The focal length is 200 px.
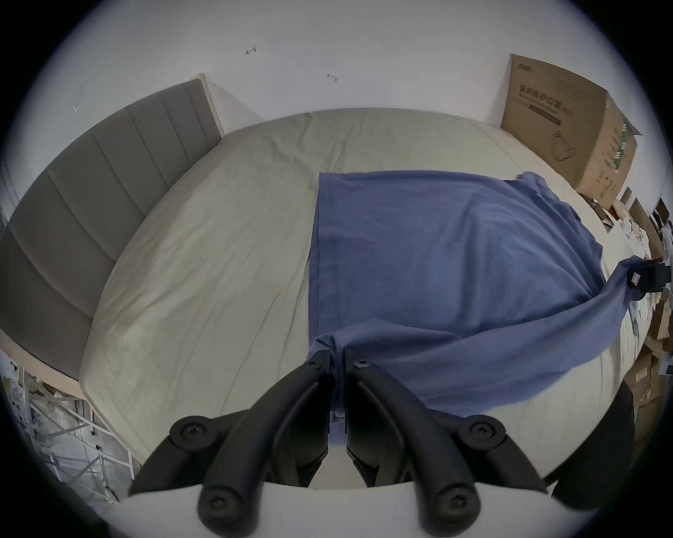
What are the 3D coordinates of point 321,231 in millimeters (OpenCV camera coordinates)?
(-19, -48, 250)

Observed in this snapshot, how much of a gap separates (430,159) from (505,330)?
36.6 cm

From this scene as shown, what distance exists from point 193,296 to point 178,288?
0.041m

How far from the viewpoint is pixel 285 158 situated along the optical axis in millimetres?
410

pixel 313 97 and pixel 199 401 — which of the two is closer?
pixel 199 401

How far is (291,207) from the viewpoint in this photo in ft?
0.955

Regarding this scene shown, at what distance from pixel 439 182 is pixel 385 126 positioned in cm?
36.8

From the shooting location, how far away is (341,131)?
49.2 cm

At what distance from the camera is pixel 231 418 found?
0.053 meters

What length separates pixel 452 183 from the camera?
28.8 cm

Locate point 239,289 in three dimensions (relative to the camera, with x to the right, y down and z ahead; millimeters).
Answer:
(-114, 23, 216)

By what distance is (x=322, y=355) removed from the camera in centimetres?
10.2

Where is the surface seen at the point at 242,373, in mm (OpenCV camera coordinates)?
(-90, 100, 161)

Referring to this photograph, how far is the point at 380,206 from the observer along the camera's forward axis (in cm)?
26.7

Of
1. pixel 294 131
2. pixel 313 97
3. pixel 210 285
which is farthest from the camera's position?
pixel 313 97

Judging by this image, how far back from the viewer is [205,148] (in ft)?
2.076

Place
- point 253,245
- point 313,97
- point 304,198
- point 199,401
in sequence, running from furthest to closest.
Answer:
point 313,97, point 304,198, point 253,245, point 199,401

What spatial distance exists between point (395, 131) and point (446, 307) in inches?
20.96

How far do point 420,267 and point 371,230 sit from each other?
0.076 metres

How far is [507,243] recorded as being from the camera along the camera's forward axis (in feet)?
0.690

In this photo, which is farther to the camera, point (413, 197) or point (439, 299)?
point (413, 197)

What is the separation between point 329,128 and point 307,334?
23.94 inches

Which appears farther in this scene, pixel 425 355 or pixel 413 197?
pixel 413 197
